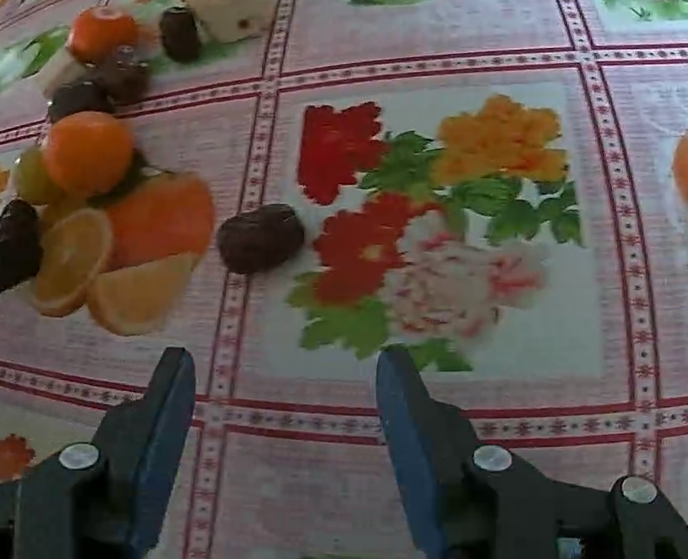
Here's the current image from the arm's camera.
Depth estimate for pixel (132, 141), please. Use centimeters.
about 18.2 centimeters
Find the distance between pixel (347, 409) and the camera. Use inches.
about 5.5 inches
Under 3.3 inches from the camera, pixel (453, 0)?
no
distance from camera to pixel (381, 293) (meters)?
about 0.149 meters
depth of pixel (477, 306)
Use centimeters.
about 14.0 centimeters
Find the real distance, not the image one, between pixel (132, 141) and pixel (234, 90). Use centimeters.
about 4.6 centimeters
